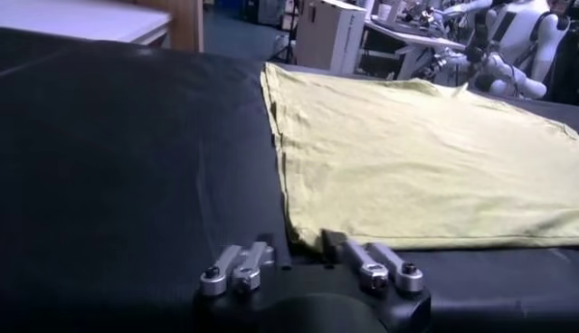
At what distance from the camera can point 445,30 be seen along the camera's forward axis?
262.8 cm

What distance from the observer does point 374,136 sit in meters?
0.421

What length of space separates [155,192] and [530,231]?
0.353m

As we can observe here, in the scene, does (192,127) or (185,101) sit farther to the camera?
(185,101)

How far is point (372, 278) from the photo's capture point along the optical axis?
0.152 meters

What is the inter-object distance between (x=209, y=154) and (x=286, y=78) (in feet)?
1.023

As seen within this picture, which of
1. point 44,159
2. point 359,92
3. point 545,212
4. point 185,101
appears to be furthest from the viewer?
point 359,92

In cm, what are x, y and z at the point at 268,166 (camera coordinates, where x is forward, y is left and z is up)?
(31.6, 2.3, 0.1)

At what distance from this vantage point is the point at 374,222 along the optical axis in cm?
26.6

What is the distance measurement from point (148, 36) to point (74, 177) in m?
0.758

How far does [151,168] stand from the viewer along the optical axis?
28.4 centimetres

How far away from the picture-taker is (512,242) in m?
0.265

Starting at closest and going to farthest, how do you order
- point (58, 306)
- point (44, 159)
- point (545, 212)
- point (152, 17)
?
point (58, 306)
point (44, 159)
point (545, 212)
point (152, 17)

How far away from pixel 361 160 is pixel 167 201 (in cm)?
21.8

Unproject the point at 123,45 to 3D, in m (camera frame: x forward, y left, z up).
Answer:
(0.593, 0.335, 0.245)

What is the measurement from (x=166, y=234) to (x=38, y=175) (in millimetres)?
134

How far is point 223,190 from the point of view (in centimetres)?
27.3

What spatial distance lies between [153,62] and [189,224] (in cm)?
41.8

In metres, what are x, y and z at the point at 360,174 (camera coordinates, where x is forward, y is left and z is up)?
(0.330, -0.078, -0.007)

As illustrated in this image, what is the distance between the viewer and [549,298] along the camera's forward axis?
8.63 inches

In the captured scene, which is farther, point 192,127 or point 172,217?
point 192,127

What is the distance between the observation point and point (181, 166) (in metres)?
0.294

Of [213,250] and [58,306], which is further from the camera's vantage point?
[213,250]
